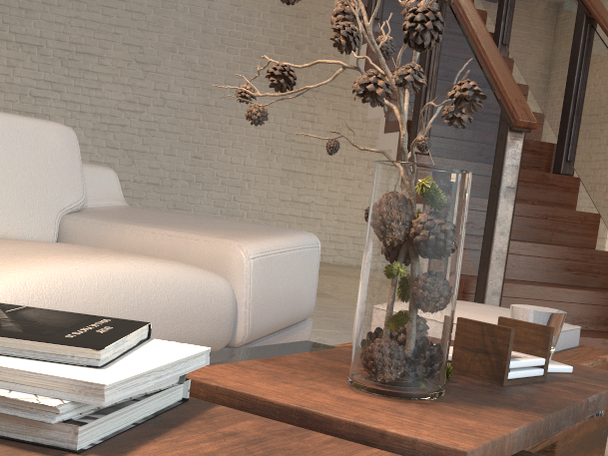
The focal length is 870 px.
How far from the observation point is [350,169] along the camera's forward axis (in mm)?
9225

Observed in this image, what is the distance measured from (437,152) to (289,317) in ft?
7.32

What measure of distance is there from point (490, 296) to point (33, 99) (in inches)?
232

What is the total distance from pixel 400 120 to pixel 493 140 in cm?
294

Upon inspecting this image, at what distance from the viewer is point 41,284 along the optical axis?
176 centimetres

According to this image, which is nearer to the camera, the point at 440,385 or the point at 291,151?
the point at 440,385

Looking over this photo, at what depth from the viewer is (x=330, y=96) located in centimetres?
913

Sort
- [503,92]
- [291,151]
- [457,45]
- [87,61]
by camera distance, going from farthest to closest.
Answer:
[291,151] > [87,61] > [457,45] > [503,92]

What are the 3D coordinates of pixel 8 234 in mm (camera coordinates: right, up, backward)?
(-815, -25, -2493)

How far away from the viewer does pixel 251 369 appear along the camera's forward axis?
3.64 ft

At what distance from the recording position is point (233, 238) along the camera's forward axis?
7.69ft

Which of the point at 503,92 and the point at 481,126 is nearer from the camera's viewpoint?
the point at 503,92

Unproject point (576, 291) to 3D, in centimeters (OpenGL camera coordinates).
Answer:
(129, -30, -405)

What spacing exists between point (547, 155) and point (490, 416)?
14.2 ft

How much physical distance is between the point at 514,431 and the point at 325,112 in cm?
832

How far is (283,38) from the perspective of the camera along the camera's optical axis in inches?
353

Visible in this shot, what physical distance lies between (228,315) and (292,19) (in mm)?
7129

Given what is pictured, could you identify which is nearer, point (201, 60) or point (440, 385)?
point (440, 385)

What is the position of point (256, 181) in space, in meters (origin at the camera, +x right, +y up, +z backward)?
(-0.47, 0.46, -8.98)

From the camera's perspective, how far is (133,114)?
8.64m

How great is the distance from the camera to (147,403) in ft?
2.69

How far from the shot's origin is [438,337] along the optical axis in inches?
39.9

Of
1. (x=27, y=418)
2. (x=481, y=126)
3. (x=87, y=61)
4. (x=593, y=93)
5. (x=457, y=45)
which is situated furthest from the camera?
(x=87, y=61)
